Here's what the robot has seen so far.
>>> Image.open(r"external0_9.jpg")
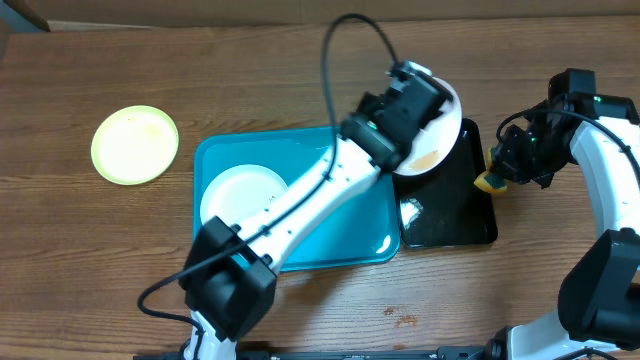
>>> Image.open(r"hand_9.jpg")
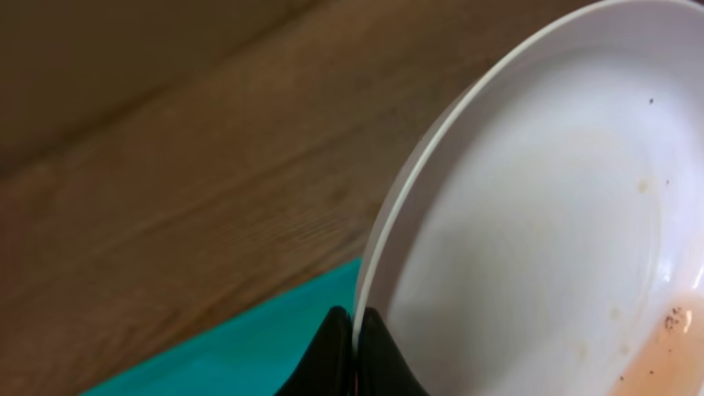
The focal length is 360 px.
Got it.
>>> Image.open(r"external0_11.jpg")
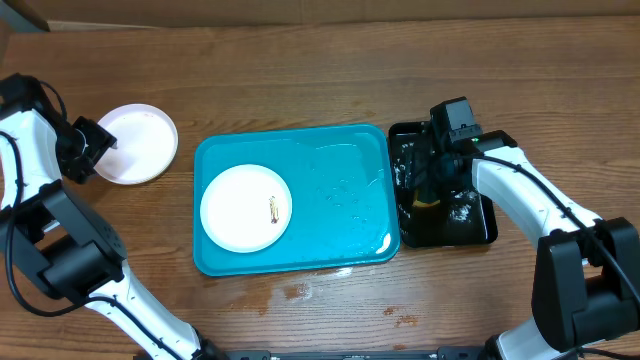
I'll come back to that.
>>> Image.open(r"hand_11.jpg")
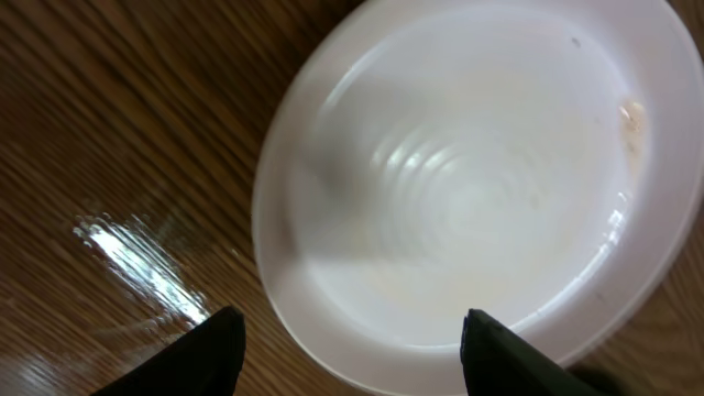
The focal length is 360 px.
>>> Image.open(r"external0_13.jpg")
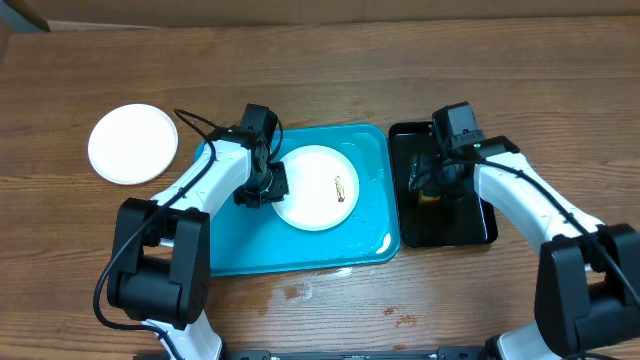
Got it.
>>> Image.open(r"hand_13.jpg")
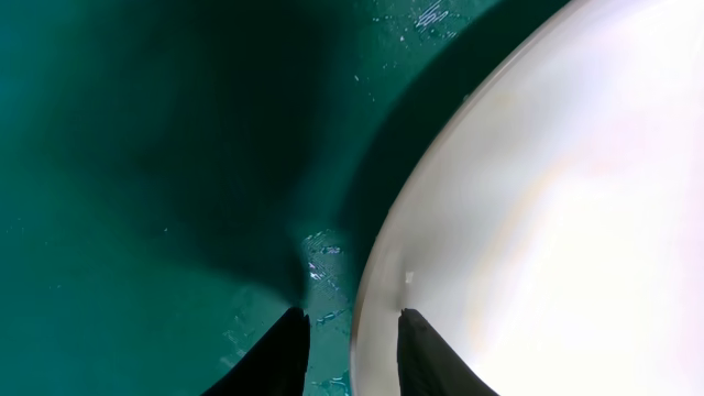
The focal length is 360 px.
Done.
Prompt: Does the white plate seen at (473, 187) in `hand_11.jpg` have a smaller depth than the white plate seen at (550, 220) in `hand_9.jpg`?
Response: no

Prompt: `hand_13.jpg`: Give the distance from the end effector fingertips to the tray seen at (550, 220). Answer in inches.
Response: about 2.4 inches

